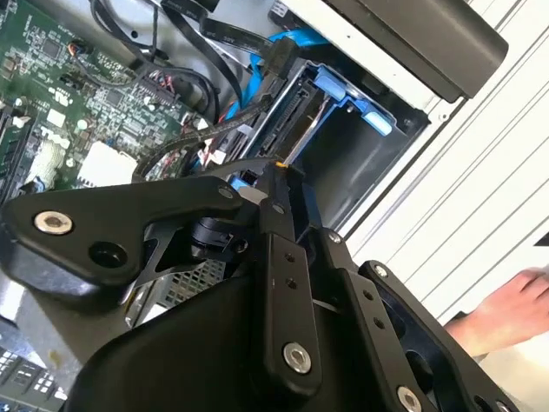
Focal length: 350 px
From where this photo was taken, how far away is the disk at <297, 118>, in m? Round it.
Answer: 0.19 m.
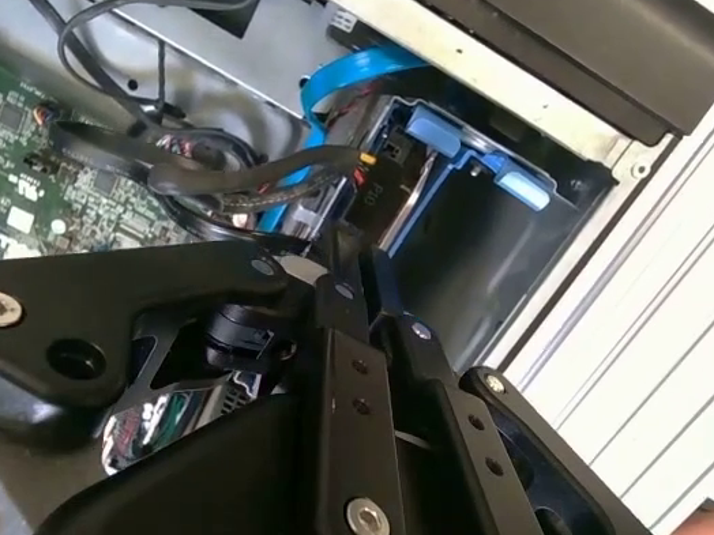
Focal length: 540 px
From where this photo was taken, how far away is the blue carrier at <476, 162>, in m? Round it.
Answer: 0.20 m.
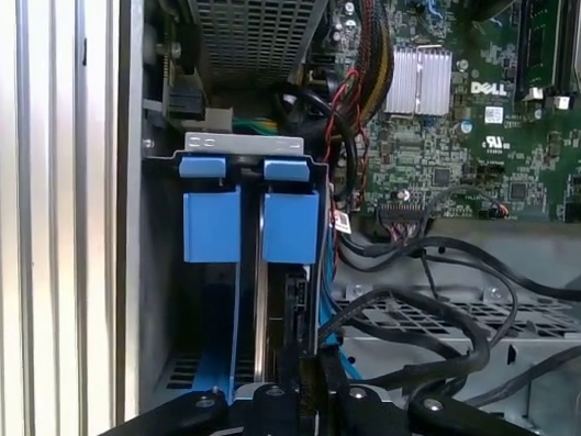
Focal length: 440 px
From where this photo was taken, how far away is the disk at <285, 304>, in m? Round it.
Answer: 0.17 m.
